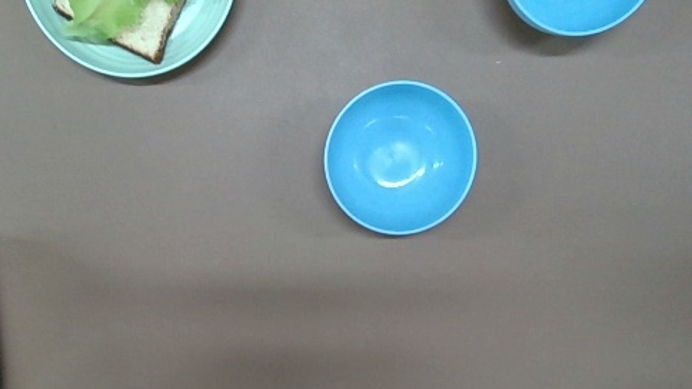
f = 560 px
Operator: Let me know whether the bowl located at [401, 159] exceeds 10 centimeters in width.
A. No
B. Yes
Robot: B
